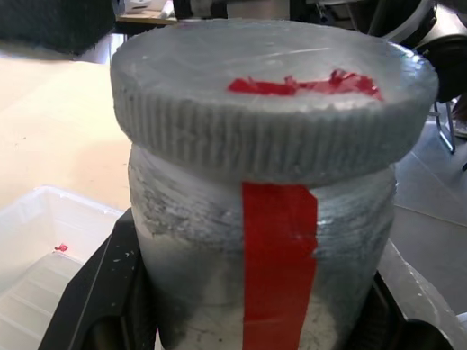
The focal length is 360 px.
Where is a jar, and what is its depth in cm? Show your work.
Location: (267, 305)
Edge pixels: (132, 211), (392, 211)
Size in the image = 392 - 132 = 260 px
Actual size ≈ 4.4 cm
Distance from the camera = focal length × actual size / size in the image = 360 × 4.4 / 260 = 6.1 cm
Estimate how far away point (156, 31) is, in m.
0.070
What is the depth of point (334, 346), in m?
0.065
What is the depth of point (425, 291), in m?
0.062
